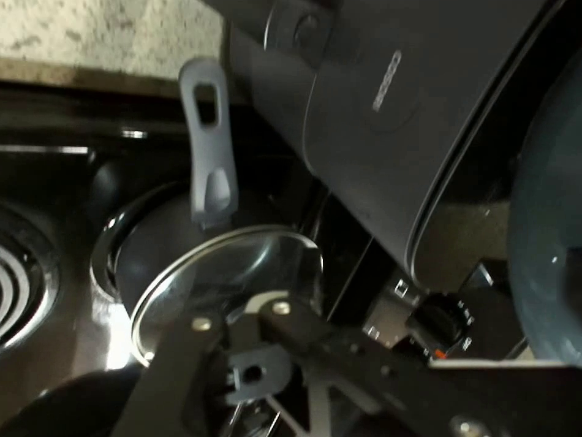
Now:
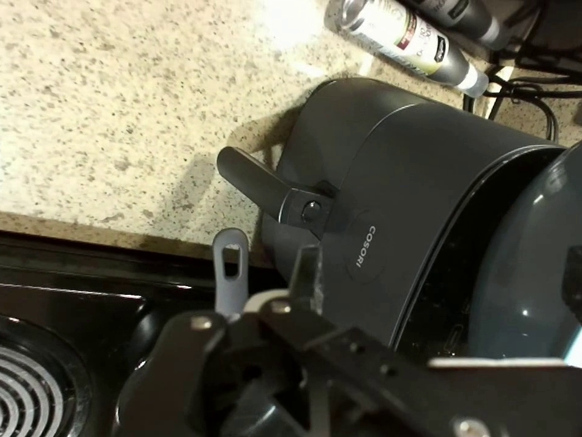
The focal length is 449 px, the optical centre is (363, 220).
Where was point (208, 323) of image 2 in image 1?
on the gripper
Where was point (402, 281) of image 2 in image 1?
[443, 129]
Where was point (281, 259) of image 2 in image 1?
[261, 96]
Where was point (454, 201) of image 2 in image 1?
[530, 16]
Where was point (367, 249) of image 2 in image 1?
[389, 85]
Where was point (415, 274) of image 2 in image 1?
[464, 122]
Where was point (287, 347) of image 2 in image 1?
on the gripper
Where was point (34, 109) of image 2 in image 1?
out of view
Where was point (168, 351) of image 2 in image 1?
on the gripper
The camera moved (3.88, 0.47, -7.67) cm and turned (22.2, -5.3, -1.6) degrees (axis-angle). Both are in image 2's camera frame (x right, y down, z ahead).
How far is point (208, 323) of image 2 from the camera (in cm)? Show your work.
In image 1: it moves with the camera, so can't triangulate
Estimated depth ≈ 10.6 cm
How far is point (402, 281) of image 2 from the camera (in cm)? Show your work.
In image 1: (443, 129)
Lens distortion: small
Without the rotation = (443, 129) rotated by (-22.2, 5.3, 1.6) degrees = (487, 308)
Parallax in x = 487 - 402 = 85 px
Pixels from centre = 487 - 363 = 124 px
Depth = (focal length × move right - pixels from centre × move ahead) / parallax = (449 × 3.88 - 124 × (-7.67)) / 85 = (1742.12 - (-951.08)) / 85 = 2693.2 / 85 = 31.7 cm
